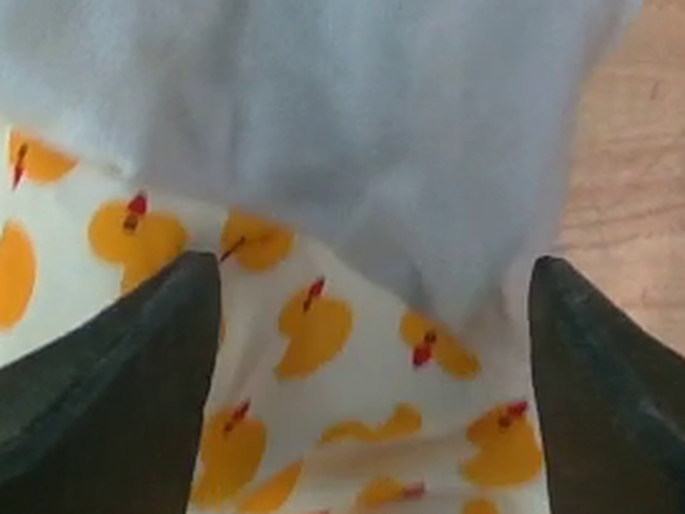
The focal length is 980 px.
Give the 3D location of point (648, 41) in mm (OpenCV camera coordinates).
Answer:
(78, -55, 239)

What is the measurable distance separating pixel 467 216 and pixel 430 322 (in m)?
0.01

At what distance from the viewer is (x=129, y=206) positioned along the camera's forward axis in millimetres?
140

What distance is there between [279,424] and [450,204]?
0.04 metres

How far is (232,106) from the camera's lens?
0.13 meters

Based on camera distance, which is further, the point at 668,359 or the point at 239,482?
the point at 239,482

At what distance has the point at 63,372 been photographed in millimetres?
101

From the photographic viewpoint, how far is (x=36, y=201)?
5.71 inches

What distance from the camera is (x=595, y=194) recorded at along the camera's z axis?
25.3cm

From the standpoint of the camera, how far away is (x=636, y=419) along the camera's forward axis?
8.6 cm

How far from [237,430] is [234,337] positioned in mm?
13

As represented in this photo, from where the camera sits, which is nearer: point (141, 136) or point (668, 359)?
point (668, 359)

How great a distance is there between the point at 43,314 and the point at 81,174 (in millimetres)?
21

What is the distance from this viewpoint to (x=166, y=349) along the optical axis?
12.5cm

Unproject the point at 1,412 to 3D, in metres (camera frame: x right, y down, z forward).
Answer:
(-0.030, 0.013, 0.090)

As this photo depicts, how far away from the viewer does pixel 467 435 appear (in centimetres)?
14.1

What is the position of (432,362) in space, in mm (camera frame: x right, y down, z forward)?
(13, 14, 137)

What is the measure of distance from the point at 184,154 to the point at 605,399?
0.07 metres

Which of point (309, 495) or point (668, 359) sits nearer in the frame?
point (668, 359)

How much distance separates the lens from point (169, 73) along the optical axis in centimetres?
13.3
